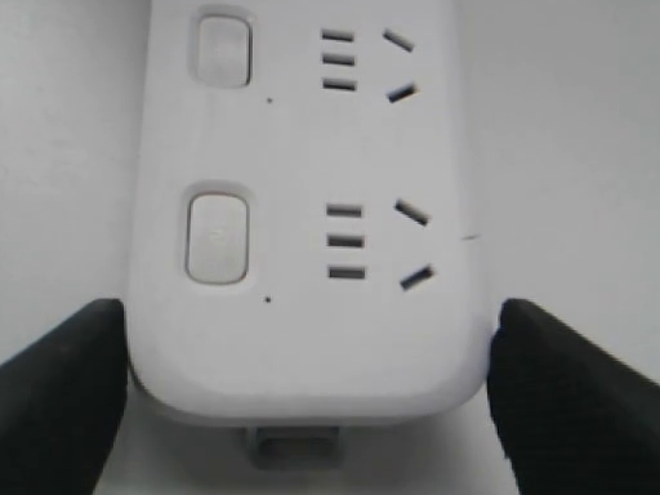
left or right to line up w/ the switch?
left

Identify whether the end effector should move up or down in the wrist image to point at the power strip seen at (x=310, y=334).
up

